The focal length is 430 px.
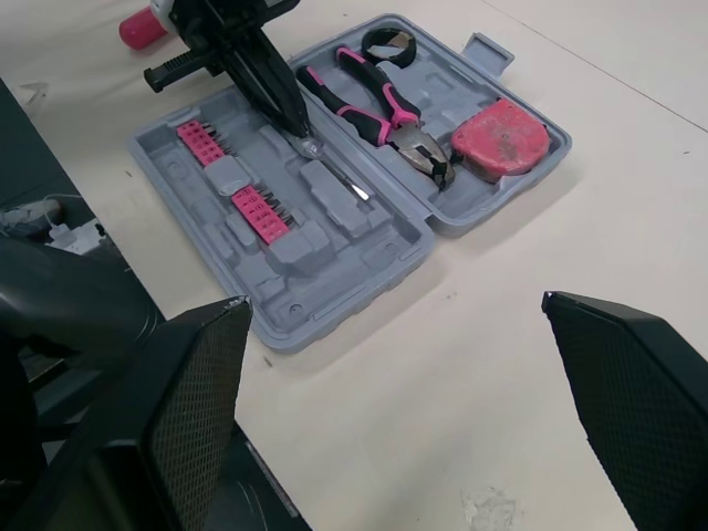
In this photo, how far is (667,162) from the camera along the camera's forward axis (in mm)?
319

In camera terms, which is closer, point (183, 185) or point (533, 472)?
point (533, 472)

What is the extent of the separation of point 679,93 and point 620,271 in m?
0.21

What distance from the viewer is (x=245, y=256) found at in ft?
0.86

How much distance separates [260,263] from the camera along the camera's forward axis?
259mm

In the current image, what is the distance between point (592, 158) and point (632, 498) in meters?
0.30

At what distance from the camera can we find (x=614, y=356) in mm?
75

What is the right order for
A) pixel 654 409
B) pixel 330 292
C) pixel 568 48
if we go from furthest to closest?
1. pixel 568 48
2. pixel 330 292
3. pixel 654 409

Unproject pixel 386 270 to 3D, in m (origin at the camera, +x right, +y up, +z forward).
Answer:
(0.018, -0.002, 0.247)

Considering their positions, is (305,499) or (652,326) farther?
(305,499)

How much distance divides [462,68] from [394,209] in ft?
0.49

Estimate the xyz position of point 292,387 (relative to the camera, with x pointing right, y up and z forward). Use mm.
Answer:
(-33, -65, 230)

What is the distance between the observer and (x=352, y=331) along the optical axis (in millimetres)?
247

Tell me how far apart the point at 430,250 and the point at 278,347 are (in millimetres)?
103

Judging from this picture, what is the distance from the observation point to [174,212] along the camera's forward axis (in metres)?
0.27

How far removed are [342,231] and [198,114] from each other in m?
0.15

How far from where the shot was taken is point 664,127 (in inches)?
13.36

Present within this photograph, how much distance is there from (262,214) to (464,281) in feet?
0.43

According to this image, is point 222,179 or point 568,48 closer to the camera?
point 222,179

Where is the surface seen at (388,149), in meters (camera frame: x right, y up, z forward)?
(0.024, 0.081, 0.300)

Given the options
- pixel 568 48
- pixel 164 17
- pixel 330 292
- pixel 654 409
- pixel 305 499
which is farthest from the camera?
pixel 568 48

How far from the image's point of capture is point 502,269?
0.27 m

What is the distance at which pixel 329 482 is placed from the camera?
8.26 inches
